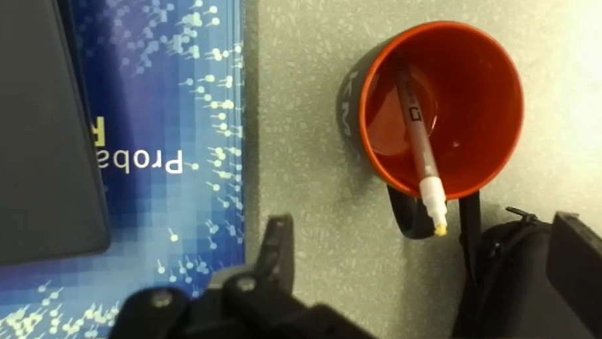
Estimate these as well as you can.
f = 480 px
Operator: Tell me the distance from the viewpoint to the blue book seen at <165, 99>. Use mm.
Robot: From the viewpoint of this photo, the blue book seen at <165, 99> is 265 millimeters away.
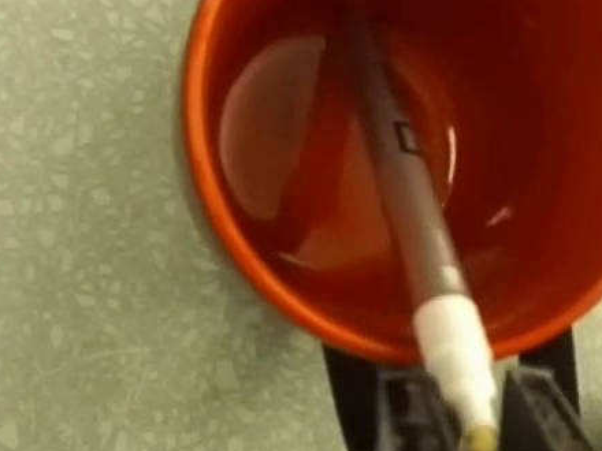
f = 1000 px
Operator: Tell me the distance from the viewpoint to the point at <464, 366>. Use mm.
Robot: From the viewpoint of this photo, the point at <464, 366> is 162 millimeters away.
